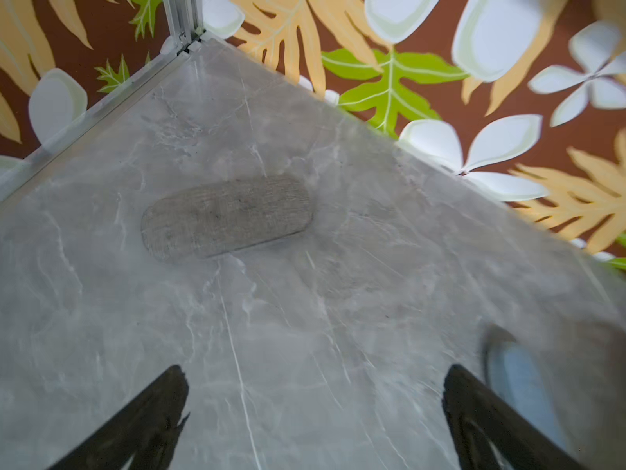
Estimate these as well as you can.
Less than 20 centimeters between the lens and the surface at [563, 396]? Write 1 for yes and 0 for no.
0

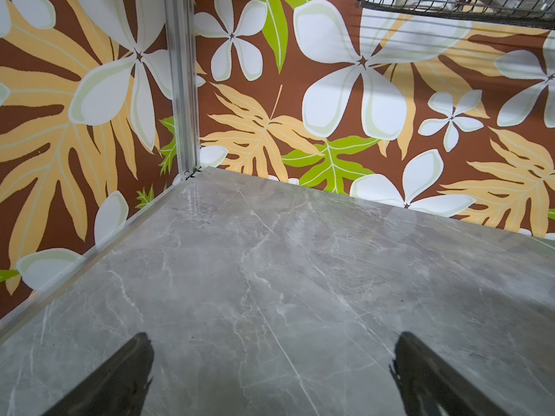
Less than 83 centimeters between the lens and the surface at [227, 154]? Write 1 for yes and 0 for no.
1

